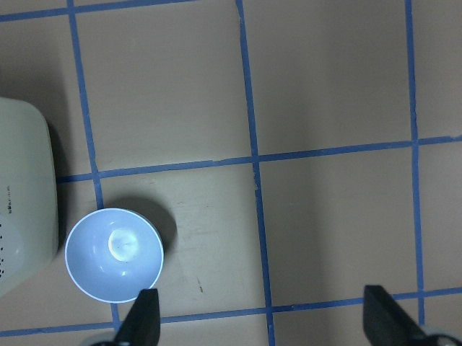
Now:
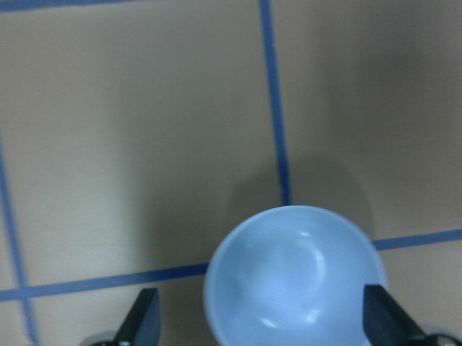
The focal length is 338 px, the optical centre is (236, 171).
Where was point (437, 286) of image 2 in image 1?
out of view
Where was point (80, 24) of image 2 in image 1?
out of view
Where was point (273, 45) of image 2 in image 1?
out of view
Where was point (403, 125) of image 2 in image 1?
out of view
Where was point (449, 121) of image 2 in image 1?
out of view
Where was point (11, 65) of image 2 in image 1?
out of view
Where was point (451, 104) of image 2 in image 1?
out of view
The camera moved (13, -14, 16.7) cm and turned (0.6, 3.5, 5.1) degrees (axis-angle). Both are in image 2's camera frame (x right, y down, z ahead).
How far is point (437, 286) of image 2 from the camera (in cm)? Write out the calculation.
Same point in image 1: out of view, so can't triangulate
Depth by eye ≈ 35.8 cm
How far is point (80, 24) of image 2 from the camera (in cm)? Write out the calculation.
Same point in image 1: out of view, so can't triangulate
Depth by eye ≈ 30.0 cm
